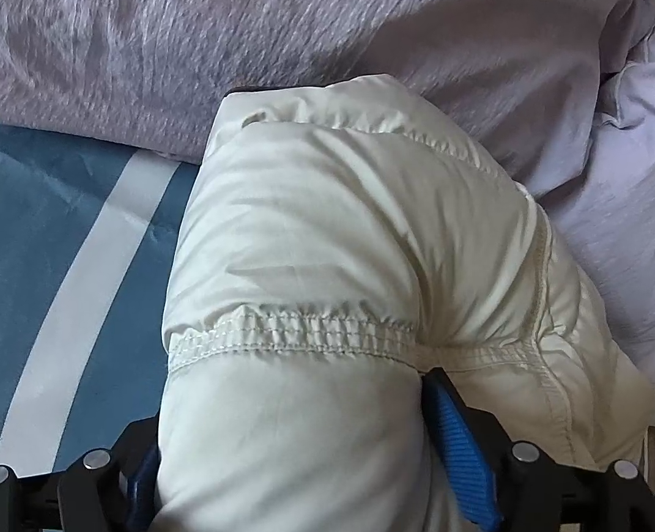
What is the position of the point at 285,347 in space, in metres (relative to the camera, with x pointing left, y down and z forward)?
(0.010, 0.019, 0.085)

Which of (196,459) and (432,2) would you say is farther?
(432,2)

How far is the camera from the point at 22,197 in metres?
0.148

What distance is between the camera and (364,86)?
13.5 centimetres

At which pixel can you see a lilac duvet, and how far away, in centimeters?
(203, 1), 12.1 centimeters

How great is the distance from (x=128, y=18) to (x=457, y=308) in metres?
0.179

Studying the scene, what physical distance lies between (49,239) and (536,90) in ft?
0.902

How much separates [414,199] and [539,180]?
176mm

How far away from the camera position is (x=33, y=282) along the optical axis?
0.137 metres

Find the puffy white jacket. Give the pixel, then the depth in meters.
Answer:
(350,264), 0.099 meters

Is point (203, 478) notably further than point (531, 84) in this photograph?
No

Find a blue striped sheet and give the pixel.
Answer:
(8, 227)

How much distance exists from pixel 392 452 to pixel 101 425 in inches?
4.87

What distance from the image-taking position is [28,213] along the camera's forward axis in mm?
148

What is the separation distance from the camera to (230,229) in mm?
103

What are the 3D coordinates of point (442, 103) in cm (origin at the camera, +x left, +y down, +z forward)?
(-5.9, -8.3, 17.3)

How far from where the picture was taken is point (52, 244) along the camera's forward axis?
0.149m

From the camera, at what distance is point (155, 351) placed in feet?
0.518

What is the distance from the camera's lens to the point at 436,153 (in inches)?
5.04

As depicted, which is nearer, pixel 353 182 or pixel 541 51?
pixel 353 182
